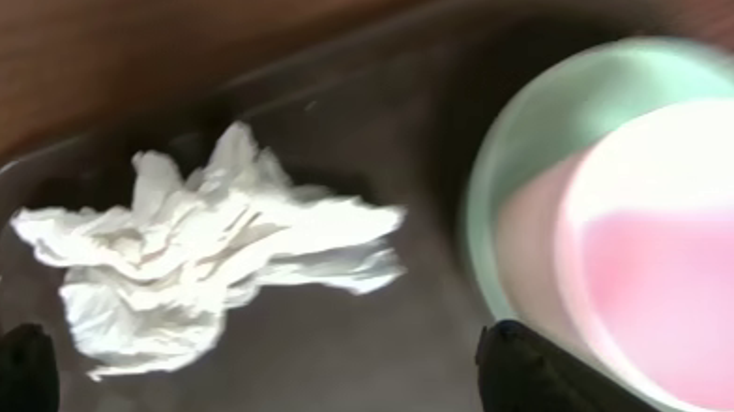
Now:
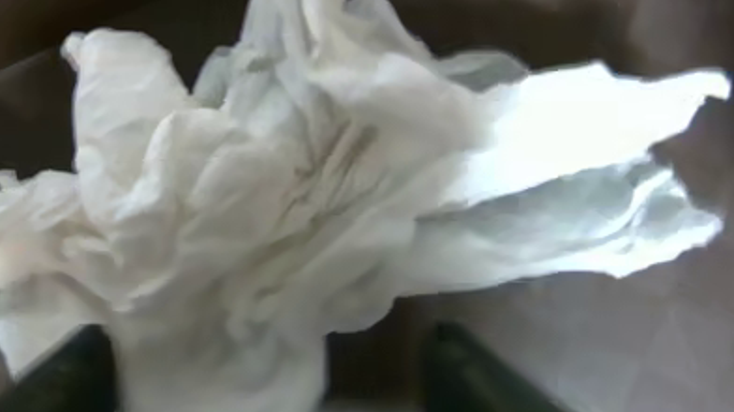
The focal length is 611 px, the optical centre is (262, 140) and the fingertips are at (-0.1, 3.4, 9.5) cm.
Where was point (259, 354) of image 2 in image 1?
[193, 310]
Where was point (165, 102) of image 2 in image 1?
[174, 187]
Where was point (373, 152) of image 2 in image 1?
[257, 223]
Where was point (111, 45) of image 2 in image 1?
[155, 160]
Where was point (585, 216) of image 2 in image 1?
[346, 263]
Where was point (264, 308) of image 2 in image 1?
[199, 287]
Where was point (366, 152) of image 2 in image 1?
[254, 222]
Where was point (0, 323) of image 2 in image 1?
[68, 288]
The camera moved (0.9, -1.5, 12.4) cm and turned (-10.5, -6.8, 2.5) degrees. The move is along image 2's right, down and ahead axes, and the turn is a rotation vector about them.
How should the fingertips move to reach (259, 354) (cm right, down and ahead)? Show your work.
Same point in image 1: (193, 310)
Lens distortion: small
With the camera's turn undone = (193, 310) rotated by (10.5, 6.8, -2.5) degrees = (272, 194)
Shift in y = 194 − 354 = -160 px
Pixels from centre = 194 − 140 = 54 px
Depth = (focal length × move down − pixels from centre × move ahead) / shift = (611 × (-1.5) − 54 × 12.4) / (-160) = (-916.5 − 669.6) / (-160) = -1586.1 / (-160) = 9.9 cm
Right of the camera = (x − centre x) × depth / focal length = (259 − 262) × 9.9 / 611 = 0.0 cm
Down from the camera = (y − centre y) × depth / focal length = (354 − 140) × 9.9 / 611 = 3.5 cm
Offset = (right, down, depth) − fingertips = (0.0, 3.5, 9.9) − (-0.1, 3.4, 9.5) = (0.1, 0.1, 0.4) cm
Would the fingertips close on that exact spot? yes
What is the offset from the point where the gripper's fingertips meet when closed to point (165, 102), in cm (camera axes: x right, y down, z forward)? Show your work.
Same point in image 1: (174, 187)
Lens distortion: small
With the camera's turn undone = (174, 187) rotated by (10.5, 6.8, -2.5) degrees = (247, 77)
Shift in x = 247 − 165 = 82 px
Pixels from centre = 247 − 262 = -15 px
Depth = (focal length × move right − pixels from centre × move ahead) / shift = (611 × 0.9 − (-15) × 12.4) / 82 = (549.9 − (-186)) / 82 = 735.9 / 82 = 9.0 cm
Right of the camera = (x − centre x) × depth / focal length = (165 − 262) × 9.0 / 611 = -1.4 cm
Down from the camera = (y − centre y) × depth / focal length = (102 − 140) × 9.0 / 611 = -0.6 cm
Offset = (right, down, depth) − fingertips = (-1.4, -0.6, 9.0) − (-0.1, 3.4, 9.5) = (-1.3, -4.0, -0.5) cm
Would the fingertips close on that exact spot? no
